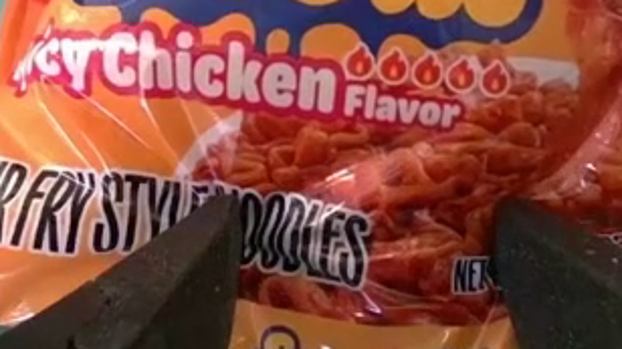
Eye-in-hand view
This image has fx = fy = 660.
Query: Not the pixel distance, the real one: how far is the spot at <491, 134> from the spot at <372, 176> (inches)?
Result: They're about 0.8in apart.
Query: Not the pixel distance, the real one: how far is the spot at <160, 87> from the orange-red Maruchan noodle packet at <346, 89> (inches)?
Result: They're about 1.1in apart.
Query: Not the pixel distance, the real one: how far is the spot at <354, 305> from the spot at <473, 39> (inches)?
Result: They're about 1.8in apart.
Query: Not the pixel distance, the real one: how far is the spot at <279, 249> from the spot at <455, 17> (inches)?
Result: They're about 1.8in apart.
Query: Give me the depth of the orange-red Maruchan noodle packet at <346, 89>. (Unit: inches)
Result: Maybe 3.9in.
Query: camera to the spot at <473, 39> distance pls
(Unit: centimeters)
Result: 9.9cm or so.
